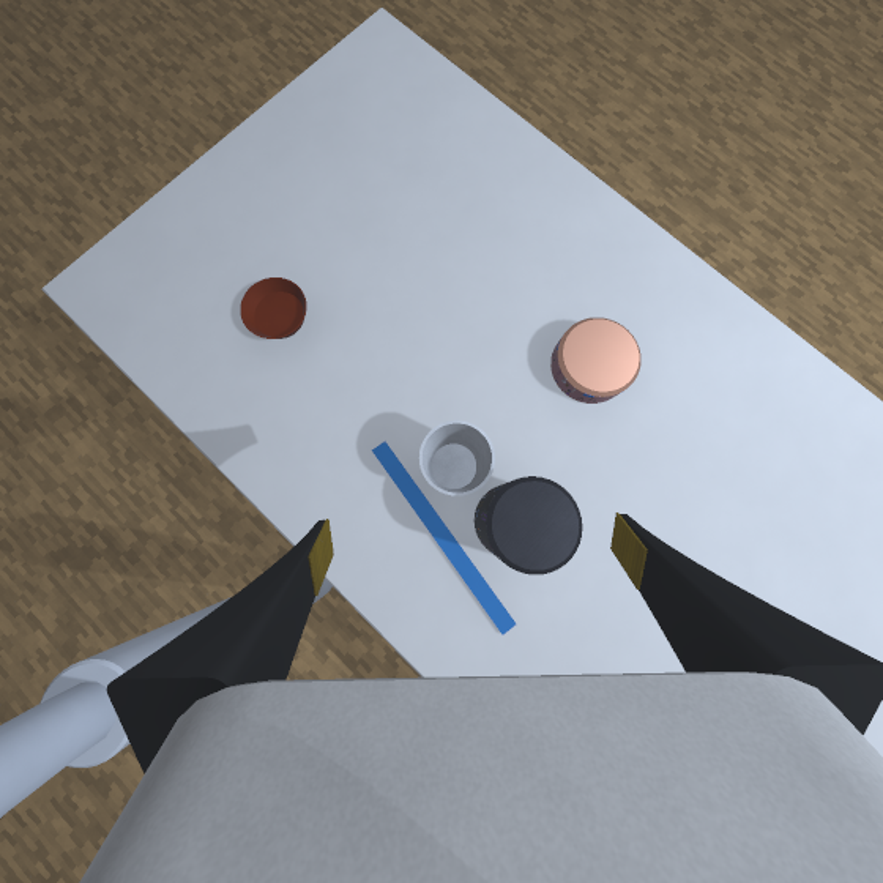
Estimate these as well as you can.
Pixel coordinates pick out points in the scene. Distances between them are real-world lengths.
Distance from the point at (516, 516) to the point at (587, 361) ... 192 mm
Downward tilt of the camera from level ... 80 degrees
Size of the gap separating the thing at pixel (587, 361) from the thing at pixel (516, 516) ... 109 mm
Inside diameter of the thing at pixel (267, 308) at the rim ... 68 mm
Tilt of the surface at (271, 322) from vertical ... 90 degrees
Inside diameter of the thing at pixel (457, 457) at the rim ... 60 mm
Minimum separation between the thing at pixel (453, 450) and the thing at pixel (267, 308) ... 190 mm
